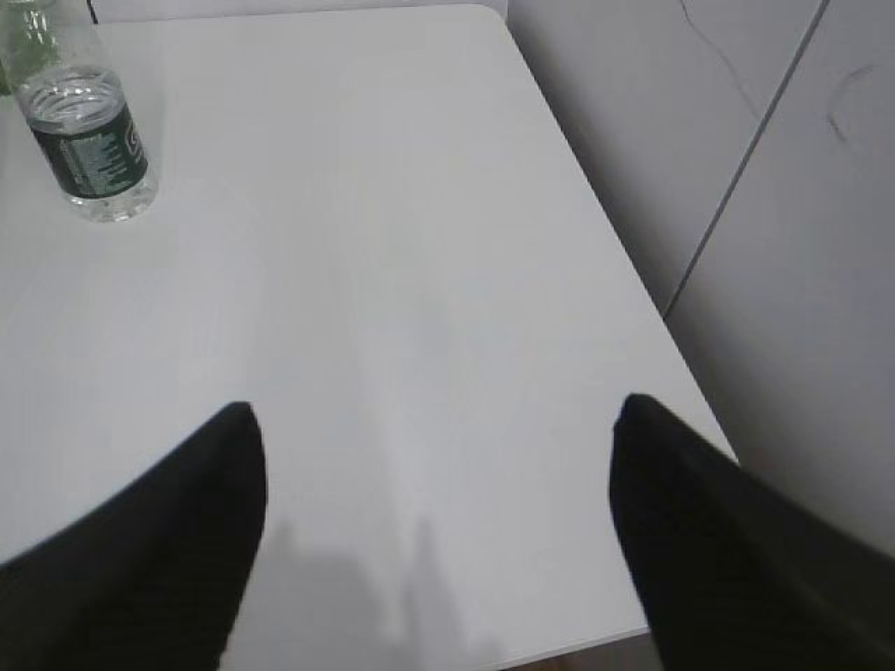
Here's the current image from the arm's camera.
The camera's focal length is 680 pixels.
Is the cestbon sitting left or right of the fingertips?
1: right
2: left
2
Does the TCP fall short of the cestbon after 26 inches along its heading?
1: Yes
2: No
2
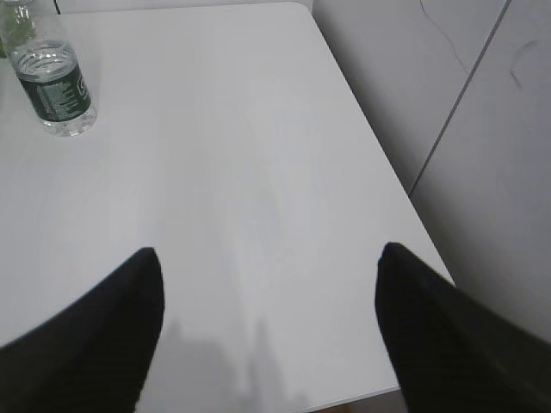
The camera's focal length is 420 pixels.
Is the cestbon @ x=54, y=84 sitting left or right of the fingertips?
1: right
2: left
2
Does the TCP fall short of the cestbon @ x=54, y=84 after 5.6 inches along its heading?
1: No
2: Yes
2
